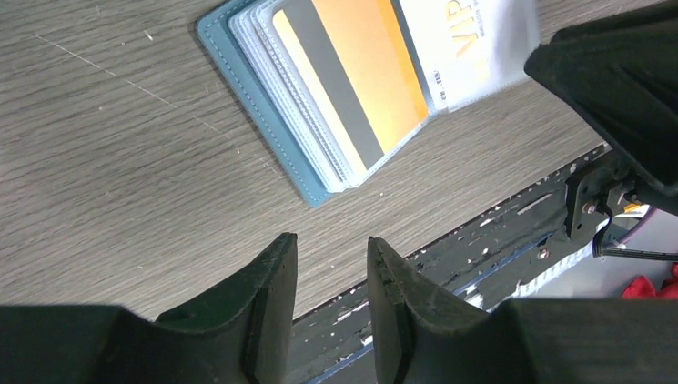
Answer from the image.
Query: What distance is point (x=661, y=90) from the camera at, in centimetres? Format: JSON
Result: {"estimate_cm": 14.8}
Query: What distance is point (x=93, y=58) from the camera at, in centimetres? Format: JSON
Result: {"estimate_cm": 14.0}
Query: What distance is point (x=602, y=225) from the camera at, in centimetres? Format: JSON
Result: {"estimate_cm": 37.5}
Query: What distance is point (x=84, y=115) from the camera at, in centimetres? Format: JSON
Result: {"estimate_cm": 14.6}
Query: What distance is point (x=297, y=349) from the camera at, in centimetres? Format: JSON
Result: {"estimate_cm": 25.5}
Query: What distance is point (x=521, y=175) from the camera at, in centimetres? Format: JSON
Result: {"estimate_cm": 29.3}
